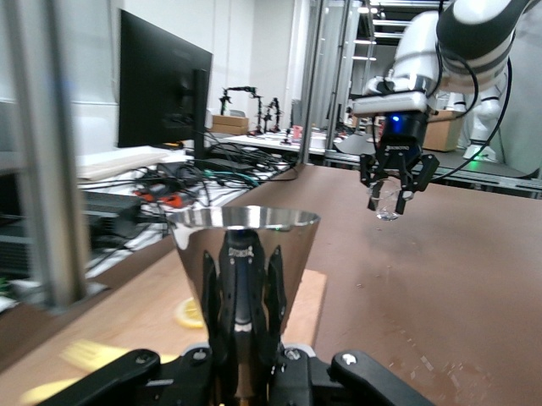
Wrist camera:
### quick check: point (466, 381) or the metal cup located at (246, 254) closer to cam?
metal cup located at (246, 254)

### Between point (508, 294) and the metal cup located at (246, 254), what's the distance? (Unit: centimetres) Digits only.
57.4

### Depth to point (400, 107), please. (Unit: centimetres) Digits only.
50.7

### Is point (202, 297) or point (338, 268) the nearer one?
point (202, 297)

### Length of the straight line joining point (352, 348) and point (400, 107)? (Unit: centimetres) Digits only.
36.1

